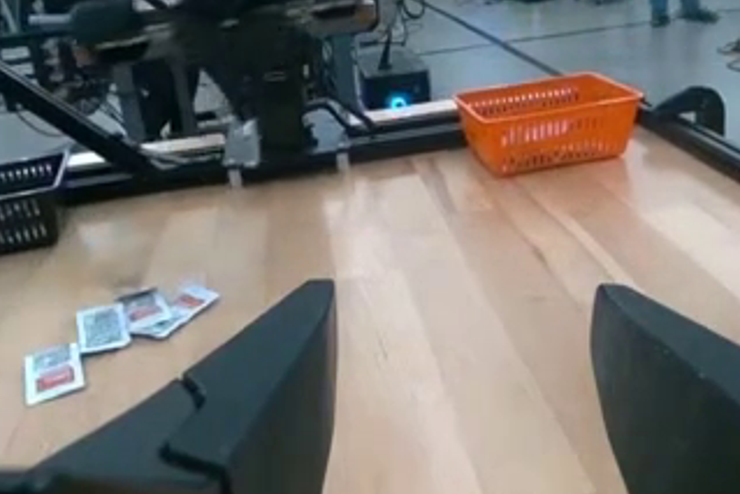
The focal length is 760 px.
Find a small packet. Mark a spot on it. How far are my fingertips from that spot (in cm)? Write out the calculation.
Where the fingertips would meet: pixel (465, 335), depth ≈ 10.9 cm
Small packet: pixel (54, 365), depth ≈ 45.8 cm
Ahead = object depth − fingertip depth = 45.8 − 10.9 = 34.9 cm
Right of the fingertips ≈ -21.6 cm
Down from the fingertips ≈ 7.8 cm
Total distance = √(ahead² + right² + down²) = √(34.9² + (-21.6)² + 7.8²) = 41.8 cm
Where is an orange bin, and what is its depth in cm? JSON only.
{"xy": [543, 124], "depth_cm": 66.4}
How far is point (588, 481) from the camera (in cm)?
32.3
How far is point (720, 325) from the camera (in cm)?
42.0
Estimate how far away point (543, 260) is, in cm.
51.6
